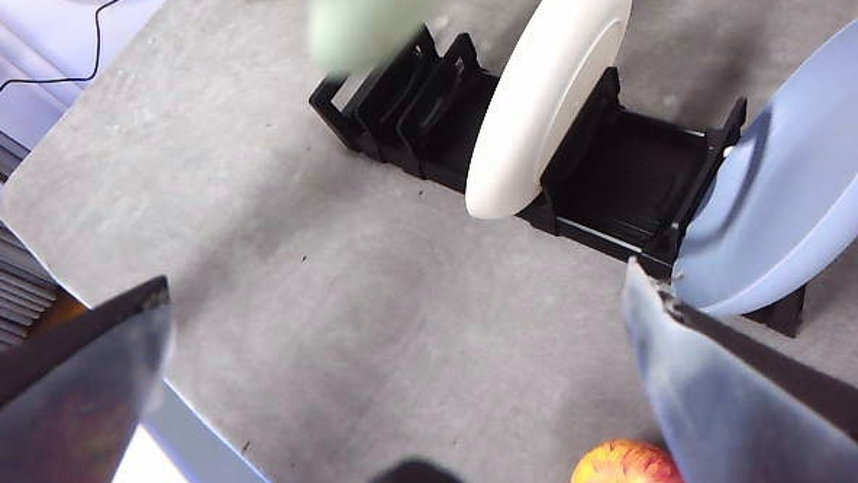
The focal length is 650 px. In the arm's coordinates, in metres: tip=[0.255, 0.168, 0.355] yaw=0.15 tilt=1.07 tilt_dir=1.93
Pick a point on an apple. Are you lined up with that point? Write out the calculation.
Apple: at (628, 479)
Spot straight below the gripper: below the image
Offset right in the image ≈ 0.040 m
Offset up in the image ≈ -0.049 m, ignoring height (the point only appears above the landing spot because of the viewpoint)
Image right, in the arm's axes = (cos(yaw), sin(yaw)) = (cos(0.15), sin(0.15)) = (0.989, 0.149)
Image up, in the arm's axes = (-sin(yaw), cos(yaw)) = (-0.149, 0.989)
Move = offset right · image right + offset up · image up = 0.040 · (0.989, 0.149) + (-0.049) · (-0.149, 0.989) = (0.047, -0.043) m
New position = tip + move = (0.255, 0.168) + (0.047, -0.043) = (0.302, 0.125) m
Length of the move = √(0.047² + (-0.043)²) = 0.064 m
Lined up (within 0.02 m)? 0.064 ≥ 0.02, so no
